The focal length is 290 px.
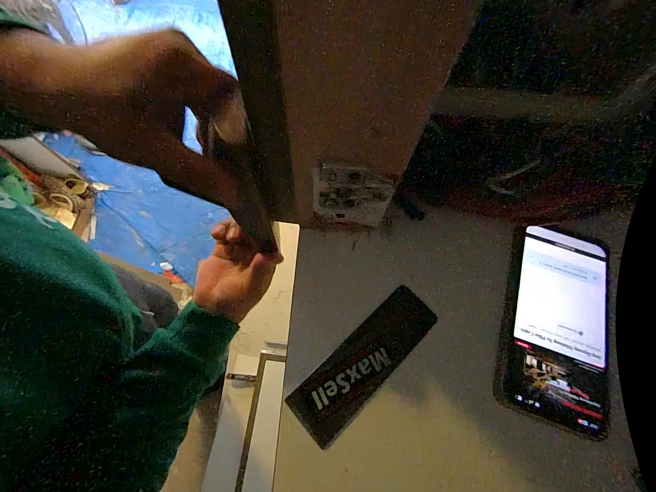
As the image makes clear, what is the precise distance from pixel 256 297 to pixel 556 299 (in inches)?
11.83

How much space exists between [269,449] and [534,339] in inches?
22.80

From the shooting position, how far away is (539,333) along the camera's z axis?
236mm

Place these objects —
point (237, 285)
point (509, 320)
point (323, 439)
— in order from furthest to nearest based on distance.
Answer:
point (237, 285)
point (509, 320)
point (323, 439)

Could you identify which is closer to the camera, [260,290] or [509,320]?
[509,320]

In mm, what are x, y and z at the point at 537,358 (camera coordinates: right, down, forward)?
(164, 88, 228)

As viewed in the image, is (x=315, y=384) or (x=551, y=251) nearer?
(x=315, y=384)

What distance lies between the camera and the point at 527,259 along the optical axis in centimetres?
25.8

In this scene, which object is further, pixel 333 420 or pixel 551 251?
pixel 551 251

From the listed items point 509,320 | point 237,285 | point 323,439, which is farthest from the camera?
point 237,285

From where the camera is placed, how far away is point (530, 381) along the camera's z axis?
0.22 meters

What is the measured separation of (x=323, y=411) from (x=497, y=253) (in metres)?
0.20

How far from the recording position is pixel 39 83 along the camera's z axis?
0.17 m

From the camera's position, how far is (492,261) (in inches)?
10.52

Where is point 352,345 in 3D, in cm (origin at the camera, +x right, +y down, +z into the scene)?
(2.0, 8.0, 23.6)

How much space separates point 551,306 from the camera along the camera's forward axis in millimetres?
245

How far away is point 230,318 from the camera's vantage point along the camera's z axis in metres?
0.34

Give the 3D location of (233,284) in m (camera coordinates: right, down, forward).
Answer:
(-0.108, 0.044, 0.333)

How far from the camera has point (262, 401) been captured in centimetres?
67.8

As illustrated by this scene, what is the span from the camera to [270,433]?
629 millimetres

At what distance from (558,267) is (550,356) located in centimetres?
7.9

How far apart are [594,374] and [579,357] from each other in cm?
1.4
